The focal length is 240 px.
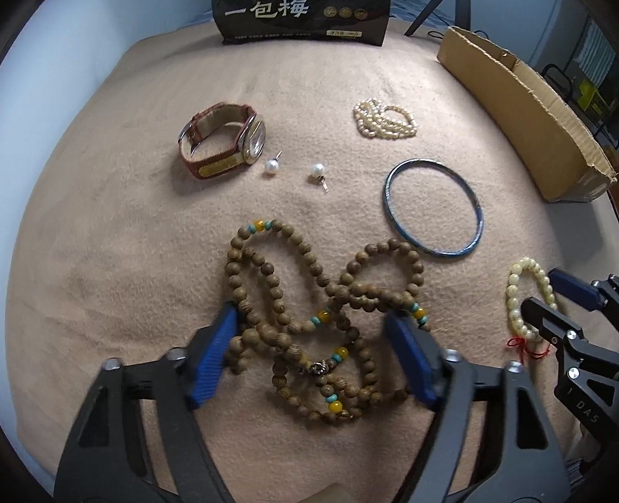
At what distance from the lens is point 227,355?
98 mm

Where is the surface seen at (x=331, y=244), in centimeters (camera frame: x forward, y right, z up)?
(12.3, 1.1, 0.4)

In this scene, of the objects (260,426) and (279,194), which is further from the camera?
(279,194)

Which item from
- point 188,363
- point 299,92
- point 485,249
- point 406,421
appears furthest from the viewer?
point 299,92

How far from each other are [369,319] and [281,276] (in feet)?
0.156

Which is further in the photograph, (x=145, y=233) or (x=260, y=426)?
(x=145, y=233)

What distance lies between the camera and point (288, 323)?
10.8 cm

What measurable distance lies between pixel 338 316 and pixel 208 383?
0.064 meters

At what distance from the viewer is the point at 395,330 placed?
9.4cm

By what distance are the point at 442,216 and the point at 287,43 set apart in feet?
0.923

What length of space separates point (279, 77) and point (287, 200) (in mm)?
145

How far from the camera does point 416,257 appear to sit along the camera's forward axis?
0.117m

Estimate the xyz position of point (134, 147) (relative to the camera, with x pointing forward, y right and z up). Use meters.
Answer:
(0.153, -0.152, 0.088)

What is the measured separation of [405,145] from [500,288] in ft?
0.381

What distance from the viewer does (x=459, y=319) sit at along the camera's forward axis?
10.8 centimetres

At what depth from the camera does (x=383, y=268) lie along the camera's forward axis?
4.67 inches

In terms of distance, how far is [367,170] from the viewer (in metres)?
0.140

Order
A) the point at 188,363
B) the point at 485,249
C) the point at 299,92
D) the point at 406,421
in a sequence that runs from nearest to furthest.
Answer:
the point at 188,363, the point at 406,421, the point at 485,249, the point at 299,92

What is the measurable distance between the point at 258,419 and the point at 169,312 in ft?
0.235

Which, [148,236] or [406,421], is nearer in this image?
[406,421]

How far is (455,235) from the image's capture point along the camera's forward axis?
0.124 metres

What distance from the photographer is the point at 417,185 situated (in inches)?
5.34

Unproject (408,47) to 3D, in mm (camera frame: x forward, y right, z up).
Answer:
(234, 144, 297)
